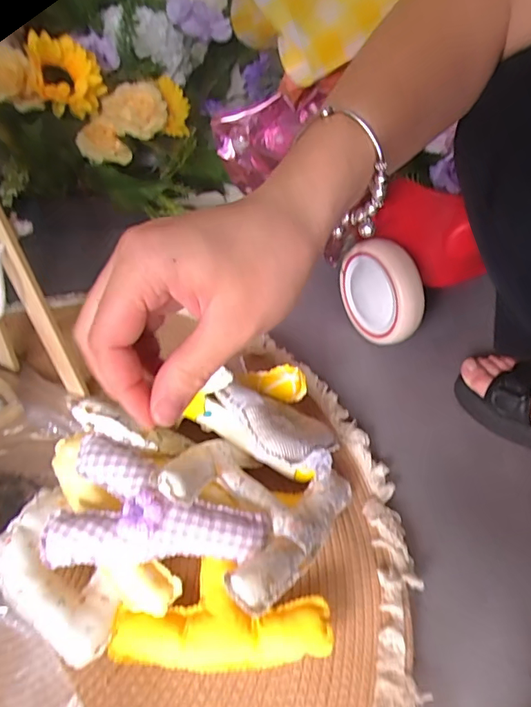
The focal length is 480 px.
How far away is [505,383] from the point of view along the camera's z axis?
0.59m

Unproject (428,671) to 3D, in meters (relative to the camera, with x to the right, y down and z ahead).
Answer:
(0.146, 0.284, 0.431)

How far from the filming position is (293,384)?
55.0 cm

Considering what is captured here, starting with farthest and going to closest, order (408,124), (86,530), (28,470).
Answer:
(28,470), (86,530), (408,124)

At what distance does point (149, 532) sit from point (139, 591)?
6.0 cm

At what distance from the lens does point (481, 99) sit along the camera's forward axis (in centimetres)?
31.9

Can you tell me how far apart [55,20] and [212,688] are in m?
0.81

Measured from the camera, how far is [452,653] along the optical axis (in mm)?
445

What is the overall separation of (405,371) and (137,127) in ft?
1.68

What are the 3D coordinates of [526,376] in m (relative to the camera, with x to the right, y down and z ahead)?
(0.322, 0.028, 0.597)

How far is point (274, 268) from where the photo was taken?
0.22 m

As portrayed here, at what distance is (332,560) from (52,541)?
26.5 cm

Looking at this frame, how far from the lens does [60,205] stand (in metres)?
0.85

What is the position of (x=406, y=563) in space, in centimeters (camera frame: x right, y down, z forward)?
(14.2, 21.2, 48.6)

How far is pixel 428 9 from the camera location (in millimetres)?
290

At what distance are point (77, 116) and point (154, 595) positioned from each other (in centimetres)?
58.6

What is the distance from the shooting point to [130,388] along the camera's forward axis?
21.7 cm

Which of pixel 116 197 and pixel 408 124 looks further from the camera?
pixel 116 197

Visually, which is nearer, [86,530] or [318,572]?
[86,530]

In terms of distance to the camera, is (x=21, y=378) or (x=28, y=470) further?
(x=21, y=378)

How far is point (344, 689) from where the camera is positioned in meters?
0.42

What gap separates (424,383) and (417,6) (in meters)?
0.50

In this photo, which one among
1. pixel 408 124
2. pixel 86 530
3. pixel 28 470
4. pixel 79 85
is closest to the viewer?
pixel 408 124
